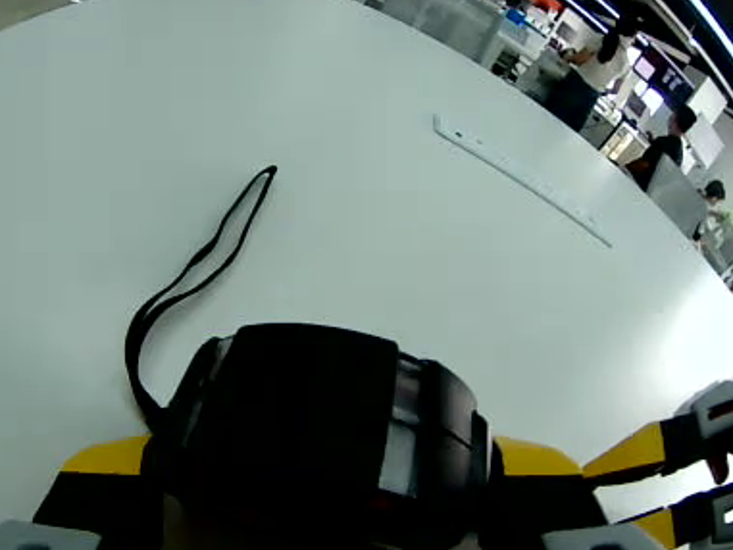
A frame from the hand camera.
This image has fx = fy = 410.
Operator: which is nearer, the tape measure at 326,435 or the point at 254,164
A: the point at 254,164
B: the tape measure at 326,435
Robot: B
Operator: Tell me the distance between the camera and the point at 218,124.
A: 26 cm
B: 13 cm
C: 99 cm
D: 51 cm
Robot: A
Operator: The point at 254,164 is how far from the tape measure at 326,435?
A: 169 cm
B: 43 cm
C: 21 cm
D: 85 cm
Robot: C
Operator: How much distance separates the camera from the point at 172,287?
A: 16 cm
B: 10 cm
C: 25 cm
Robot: A
